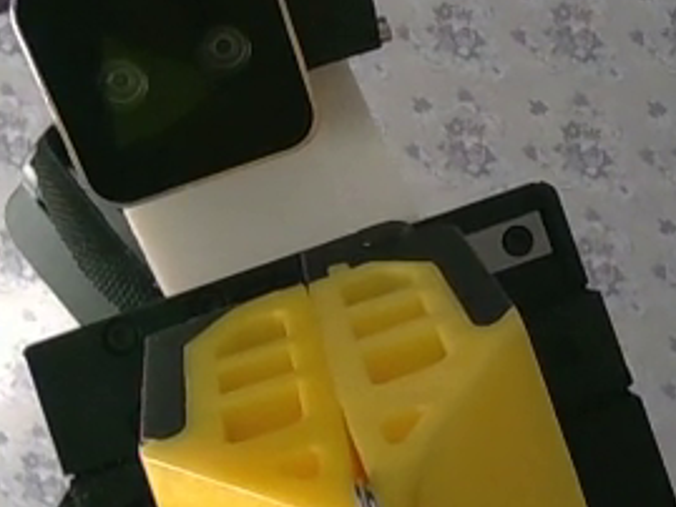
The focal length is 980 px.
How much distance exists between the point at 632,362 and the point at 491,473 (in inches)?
25.23

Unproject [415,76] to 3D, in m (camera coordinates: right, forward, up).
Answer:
(0.059, 0.728, 0.133)

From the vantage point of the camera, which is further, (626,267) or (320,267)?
(626,267)

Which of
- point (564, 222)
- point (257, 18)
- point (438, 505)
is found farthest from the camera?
point (564, 222)

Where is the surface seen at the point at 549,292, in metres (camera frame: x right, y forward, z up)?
(0.041, 0.190, -0.008)

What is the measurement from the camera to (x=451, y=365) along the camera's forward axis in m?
0.121

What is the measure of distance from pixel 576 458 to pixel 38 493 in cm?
67.5

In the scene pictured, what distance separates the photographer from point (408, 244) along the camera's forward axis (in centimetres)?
16.2

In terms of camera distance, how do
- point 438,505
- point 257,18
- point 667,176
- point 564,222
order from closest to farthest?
point 438,505 < point 257,18 < point 564,222 < point 667,176

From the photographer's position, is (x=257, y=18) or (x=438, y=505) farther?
(x=257, y=18)

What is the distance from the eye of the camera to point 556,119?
716mm

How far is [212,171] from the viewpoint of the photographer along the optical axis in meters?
0.178

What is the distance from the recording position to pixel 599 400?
181 millimetres

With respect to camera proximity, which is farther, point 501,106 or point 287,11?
point 501,106

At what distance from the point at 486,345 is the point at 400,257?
39mm

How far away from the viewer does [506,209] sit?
7.54 inches

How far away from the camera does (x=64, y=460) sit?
17.5 cm

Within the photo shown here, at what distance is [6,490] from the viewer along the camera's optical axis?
2.569ft

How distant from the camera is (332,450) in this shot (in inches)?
4.46

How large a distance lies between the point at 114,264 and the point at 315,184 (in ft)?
0.280

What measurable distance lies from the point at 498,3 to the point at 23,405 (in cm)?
47.4

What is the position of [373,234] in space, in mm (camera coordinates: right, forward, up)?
(6, 173, 3)

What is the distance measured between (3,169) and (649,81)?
494mm
